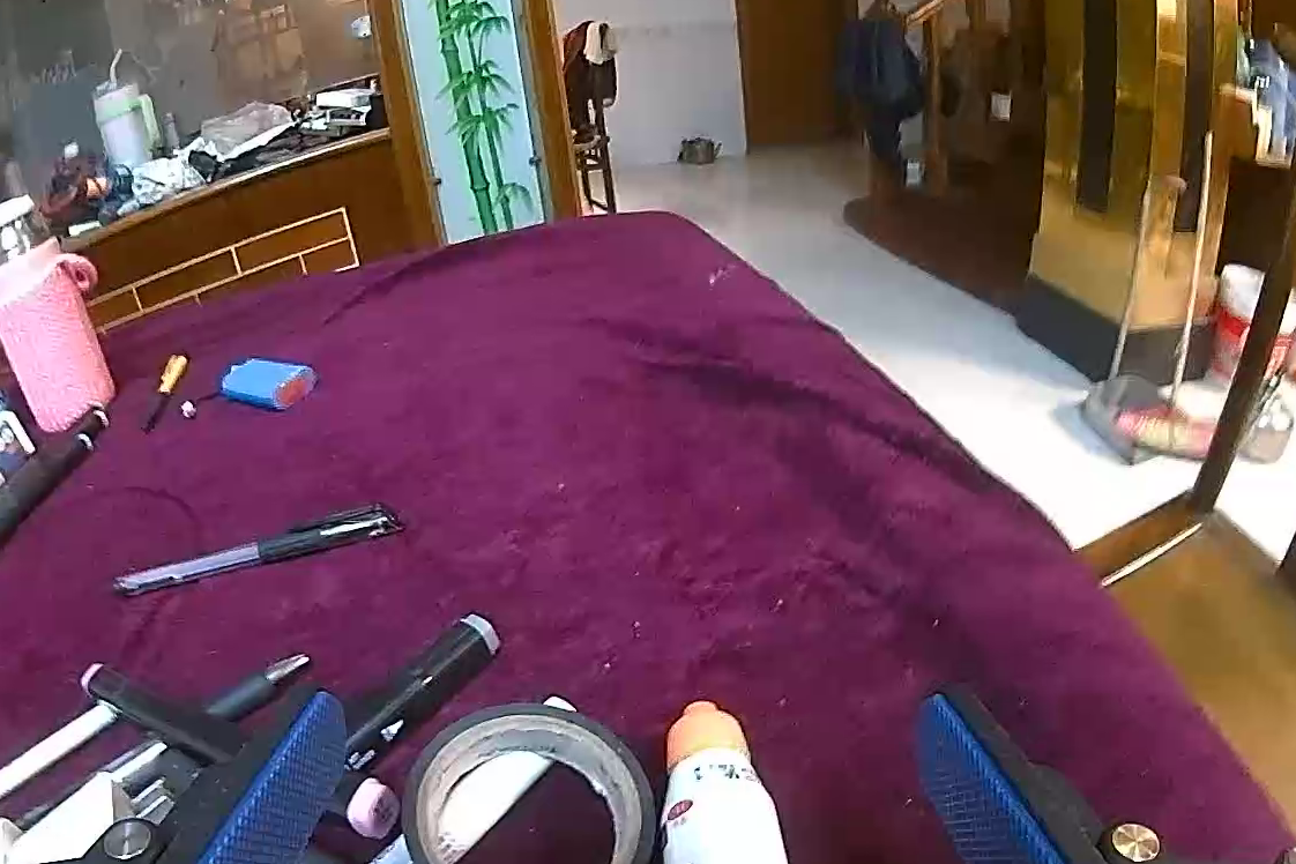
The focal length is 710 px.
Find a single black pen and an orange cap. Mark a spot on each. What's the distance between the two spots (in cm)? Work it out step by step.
Single black pen: at (259, 551), depth: about 27.0 cm
Orange cap: at (708, 734), depth: about 16.7 cm
Difference across the image: about 17.8 cm
Depth difference = 27.0 - 16.7 = 10.3 cm
Distance = sqrt(difference across the image^2 + depth difference^2) = sqrt(17.8^2 + 10.3^2) = 20.6 cm
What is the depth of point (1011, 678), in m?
0.179
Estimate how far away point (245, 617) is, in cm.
24.8
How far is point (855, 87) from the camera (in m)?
2.547
